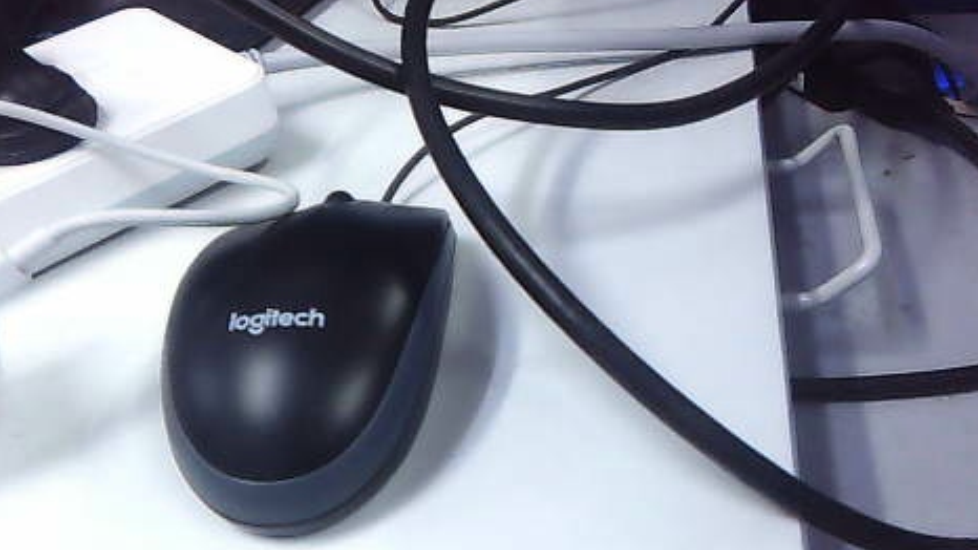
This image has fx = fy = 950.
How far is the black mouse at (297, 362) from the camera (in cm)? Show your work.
Real size ≈ 5.8 cm
Edges: (164, 337), (432, 388)
Apparent size = sqrt((432 - 164)^2 + (388 - 337)^2) = 273 px
Distance = focal length * real size / apparent size = 950 * 5.8 / 273 = 20.2 cm
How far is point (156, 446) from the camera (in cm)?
21.9
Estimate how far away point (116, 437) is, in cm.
22.2
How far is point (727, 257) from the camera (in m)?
0.252
